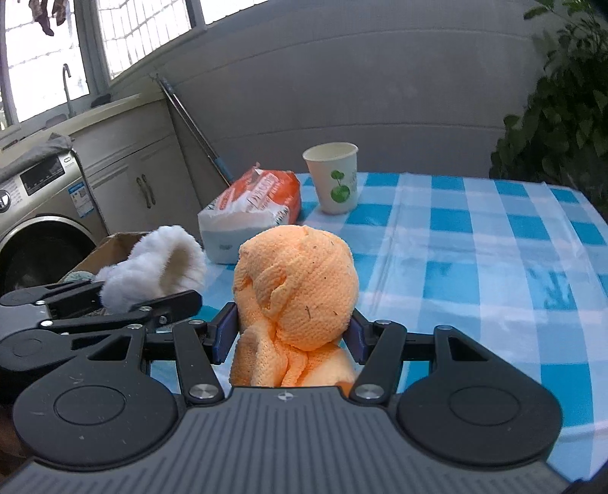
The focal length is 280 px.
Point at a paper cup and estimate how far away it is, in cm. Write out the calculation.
Pixel: (332, 163)
Edge pixels: (312, 178), (356, 178)
Apparent size = 356 - 312 = 44 px
Physical size: about 5.4 cm
Distance = focal length * physical size / apparent size = 280 * 5.4 / 44 = 34.4 cm
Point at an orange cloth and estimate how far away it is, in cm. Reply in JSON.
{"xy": [296, 282], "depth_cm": 10.2}
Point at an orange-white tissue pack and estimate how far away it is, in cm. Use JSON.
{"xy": [265, 199], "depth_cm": 29.0}
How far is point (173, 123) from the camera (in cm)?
107.2
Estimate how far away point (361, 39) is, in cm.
62.2
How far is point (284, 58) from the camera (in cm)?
74.8
